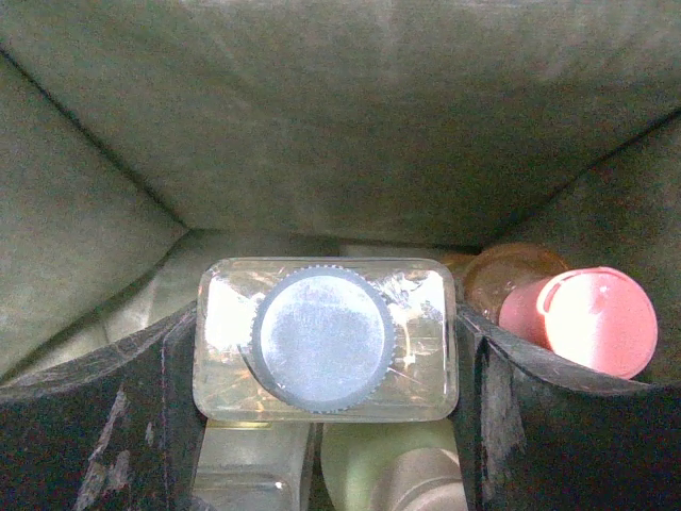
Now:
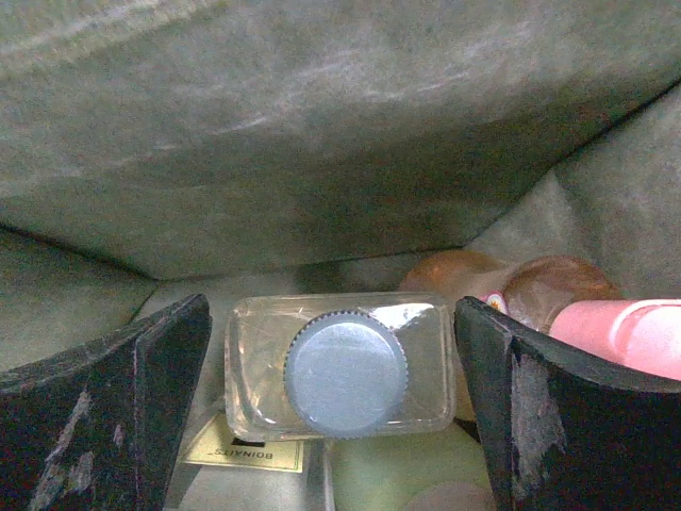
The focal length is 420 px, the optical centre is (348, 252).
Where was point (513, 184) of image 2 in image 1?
[543, 180]
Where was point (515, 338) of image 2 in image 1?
on the gripper
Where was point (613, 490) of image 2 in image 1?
on the gripper
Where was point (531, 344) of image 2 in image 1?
on the gripper
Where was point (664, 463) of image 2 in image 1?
on the gripper
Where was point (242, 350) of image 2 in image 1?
moved
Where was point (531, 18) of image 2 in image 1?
out of view
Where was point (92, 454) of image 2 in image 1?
on the gripper
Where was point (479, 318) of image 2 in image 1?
on the gripper
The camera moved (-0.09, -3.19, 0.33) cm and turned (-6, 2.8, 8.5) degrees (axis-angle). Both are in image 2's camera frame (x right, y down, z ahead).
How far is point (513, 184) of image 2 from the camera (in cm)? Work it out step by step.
Same point in image 1: (543, 180)
Lens distortion: small
With the camera's turn undone = (543, 180) rotated by (6, -2.8, -8.5) degrees = (508, 109)
Shift in y = 109 - 184 = -75 px
Pixels from centre = 109 - 252 = -143 px
Depth = (focal length * move down - pixels from centre * move ahead) / shift = (420 * (-3.19) - (-143) * 0.33) / (-75) = (-1339.8 - (-47.19)) / (-75) = -1292.61 / (-75) = 17.2 cm
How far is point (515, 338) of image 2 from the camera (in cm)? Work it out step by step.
Same point in image 1: it moves with the camera, so can't triangulate
Depth by eye ≈ 10.2 cm
